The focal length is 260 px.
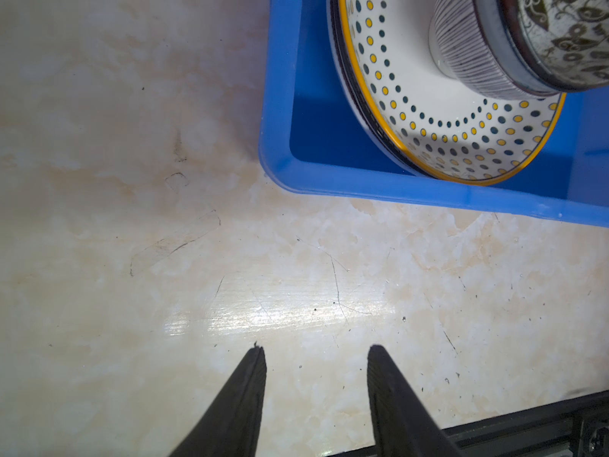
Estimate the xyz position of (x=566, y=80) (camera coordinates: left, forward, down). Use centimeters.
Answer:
(-13.1, 12.1, -6.9)

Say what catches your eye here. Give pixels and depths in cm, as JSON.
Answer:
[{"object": "black-white leafy bowl", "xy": [585, 39], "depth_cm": 14.3}, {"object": "dotted-rim plate", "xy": [458, 134], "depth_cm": 19.7}, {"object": "striped bowl", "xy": [466, 63], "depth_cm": 14.1}]

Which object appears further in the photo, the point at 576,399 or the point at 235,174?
the point at 576,399

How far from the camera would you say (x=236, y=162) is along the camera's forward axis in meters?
0.19

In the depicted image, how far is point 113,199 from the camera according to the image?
0.18 meters

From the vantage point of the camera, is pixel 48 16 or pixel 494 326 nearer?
pixel 48 16

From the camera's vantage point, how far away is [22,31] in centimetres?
15.5

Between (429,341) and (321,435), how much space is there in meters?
0.13

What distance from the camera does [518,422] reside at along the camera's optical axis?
305 mm

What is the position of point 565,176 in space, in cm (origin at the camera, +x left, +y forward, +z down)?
(-29.4, 27.5, -5.5)

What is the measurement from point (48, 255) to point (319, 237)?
0.610ft

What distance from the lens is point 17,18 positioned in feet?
0.51

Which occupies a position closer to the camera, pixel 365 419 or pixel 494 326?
pixel 365 419

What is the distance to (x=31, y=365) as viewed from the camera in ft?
0.58

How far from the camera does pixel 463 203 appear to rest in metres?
0.13

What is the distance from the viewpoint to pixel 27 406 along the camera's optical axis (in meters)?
0.18

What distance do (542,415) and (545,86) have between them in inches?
15.12

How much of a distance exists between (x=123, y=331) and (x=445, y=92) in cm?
28.9
